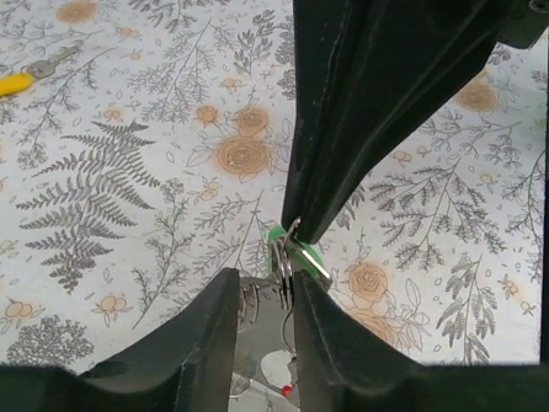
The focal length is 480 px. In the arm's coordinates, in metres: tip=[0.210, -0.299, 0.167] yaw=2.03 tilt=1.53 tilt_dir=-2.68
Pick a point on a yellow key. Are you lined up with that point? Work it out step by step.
Yellow key: at (14, 83)
Spot straight below the gripper: (262, 281)
Offset right in the picture ~ -0.222 m
Offset up in the picture ~ 0.271 m
Picture right, in the arm's axes = (cos(yaw), sin(yaw)) = (cos(2.03), sin(2.03)) = (-0.443, 0.896)
Picture up, in the arm's axes = (-sin(yaw), cos(yaw)) = (-0.896, -0.443)
Move = offset right * picture right + offset up * picture up = -0.222 * (-0.443, 0.896) + 0.271 * (-0.896, -0.443) = (-0.144, -0.319) m
Target = tip + move = (0.210, -0.299) + (-0.144, -0.319) = (0.066, -0.618) m
Length of the move = sqrt((-0.144)**2 + (-0.319)**2) = 0.350 m
Lined up (within 0.02 m)? 0.350 >= 0.02, so no
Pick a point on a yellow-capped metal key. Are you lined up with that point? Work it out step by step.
Yellow-capped metal key: at (38, 70)
Spot straight below the gripper: (262, 281)
Offset right in the picture ~ -0.207 m
Offset up in the picture ~ 0.293 m
Picture right, in the arm's axes = (cos(yaw), sin(yaw)) = (cos(2.03), sin(2.03)) = (-0.443, 0.896)
Picture up, in the arm's axes = (-sin(yaw), cos(yaw)) = (-0.896, -0.443)
Move = offset right * picture right + offset up * picture up = -0.207 * (-0.443, 0.896) + 0.293 * (-0.896, -0.443) = (-0.171, -0.315) m
Target = tip + move = (0.210, -0.299) + (-0.171, -0.315) = (0.039, -0.614) m
Length of the move = sqrt((-0.171)**2 + (-0.315)**2) = 0.358 m
Lined up (within 0.02 m)? 0.358 >= 0.02, so no
